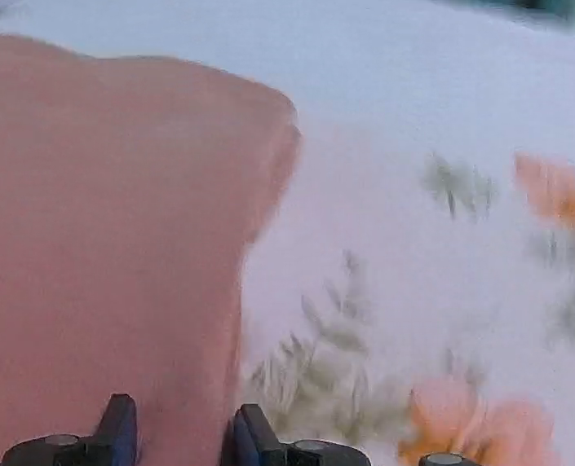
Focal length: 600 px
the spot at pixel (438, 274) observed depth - 8.6 in
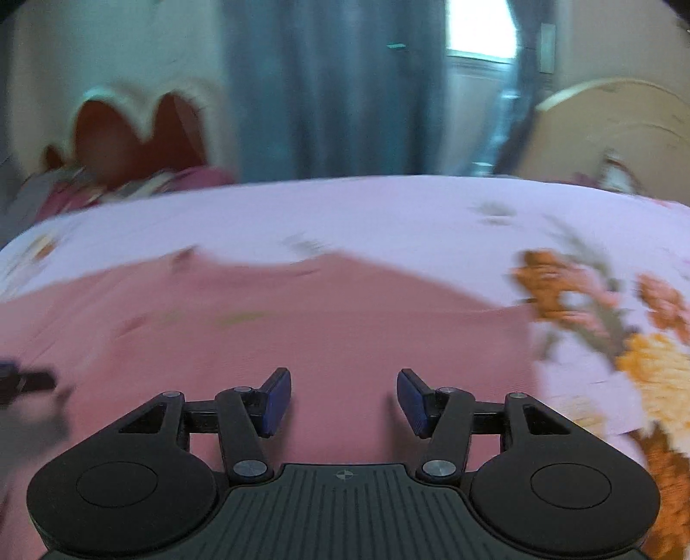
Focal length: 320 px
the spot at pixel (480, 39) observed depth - 33.9 in
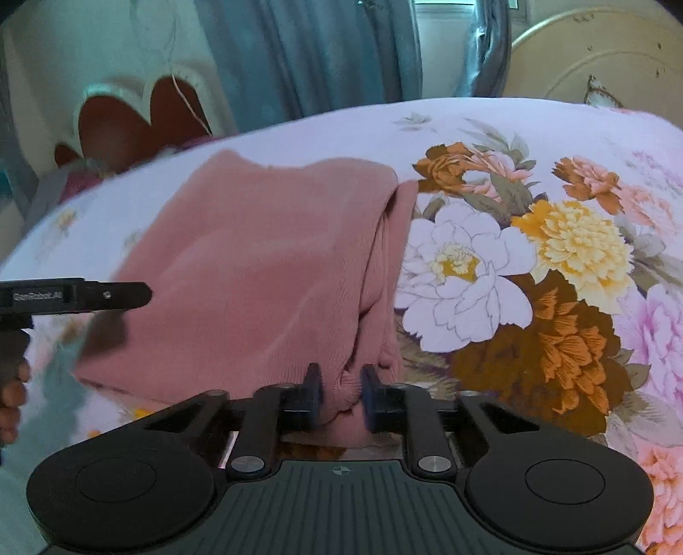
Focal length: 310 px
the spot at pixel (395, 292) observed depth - 8.8 in
